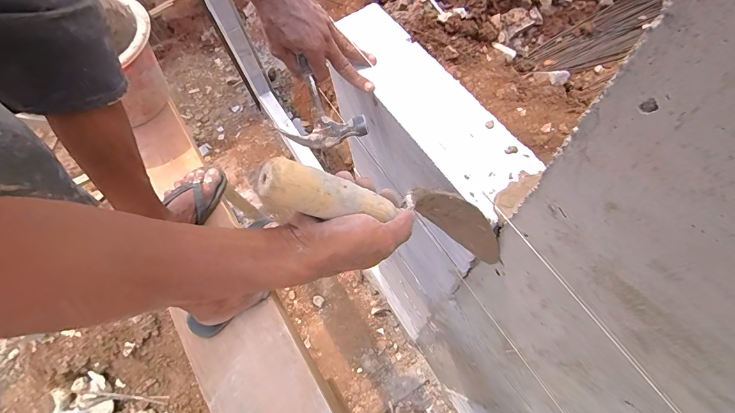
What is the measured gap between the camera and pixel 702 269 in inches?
7.64

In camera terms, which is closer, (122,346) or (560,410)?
(560,410)

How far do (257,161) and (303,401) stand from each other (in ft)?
7.663

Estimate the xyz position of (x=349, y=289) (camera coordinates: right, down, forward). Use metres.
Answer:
(-0.115, 0.544, 2.337)

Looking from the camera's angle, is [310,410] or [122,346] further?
[122,346]

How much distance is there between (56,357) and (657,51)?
262.3 cm

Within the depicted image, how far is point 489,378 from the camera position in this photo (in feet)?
2.550

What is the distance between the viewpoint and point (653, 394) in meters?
0.281

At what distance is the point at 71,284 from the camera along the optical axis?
18.6 centimetres

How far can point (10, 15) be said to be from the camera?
0.373 metres

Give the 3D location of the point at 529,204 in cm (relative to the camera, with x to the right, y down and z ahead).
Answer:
(14.3, -0.1, 31.7)

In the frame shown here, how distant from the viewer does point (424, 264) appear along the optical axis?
762 millimetres

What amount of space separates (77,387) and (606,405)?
8.247 feet

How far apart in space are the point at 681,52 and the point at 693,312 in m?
0.154

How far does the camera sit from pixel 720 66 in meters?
0.144

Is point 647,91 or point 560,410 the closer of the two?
point 647,91

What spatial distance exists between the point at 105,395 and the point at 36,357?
1.417ft

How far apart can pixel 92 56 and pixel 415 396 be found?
2182 mm

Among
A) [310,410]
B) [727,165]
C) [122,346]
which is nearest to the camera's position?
[727,165]

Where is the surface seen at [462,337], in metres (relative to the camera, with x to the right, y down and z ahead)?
(0.218, 0.302, 0.825)

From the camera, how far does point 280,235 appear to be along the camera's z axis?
10.58 inches

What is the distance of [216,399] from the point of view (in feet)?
1.954

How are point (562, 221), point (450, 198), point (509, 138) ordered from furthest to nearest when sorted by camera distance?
point (509, 138)
point (450, 198)
point (562, 221)
